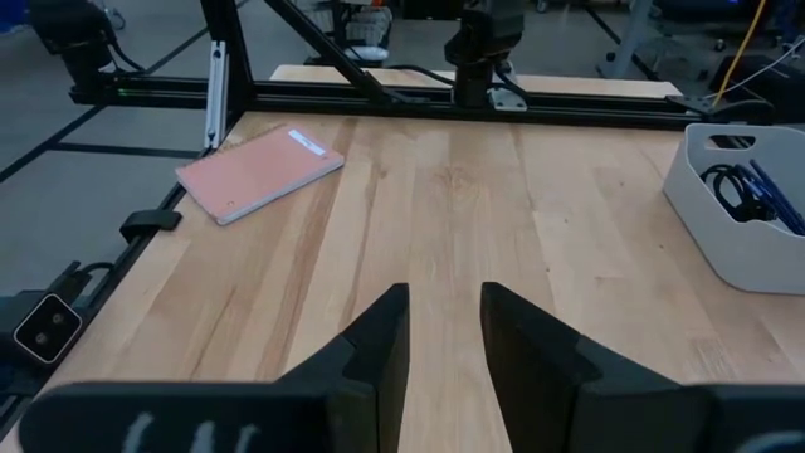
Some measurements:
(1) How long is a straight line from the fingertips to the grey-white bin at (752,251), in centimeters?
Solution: 39.1
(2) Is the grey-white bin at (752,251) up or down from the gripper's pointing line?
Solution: down
